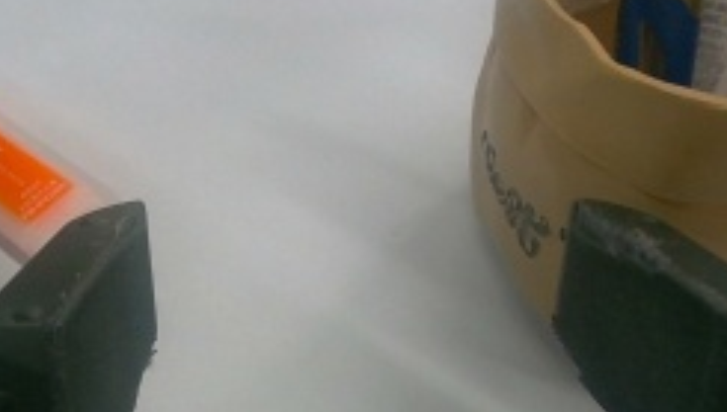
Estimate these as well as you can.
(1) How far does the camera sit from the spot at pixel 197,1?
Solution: Close to 26.8 cm.
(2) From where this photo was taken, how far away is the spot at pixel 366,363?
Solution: Close to 15.2 cm.
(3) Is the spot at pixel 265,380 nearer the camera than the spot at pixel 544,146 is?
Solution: nope
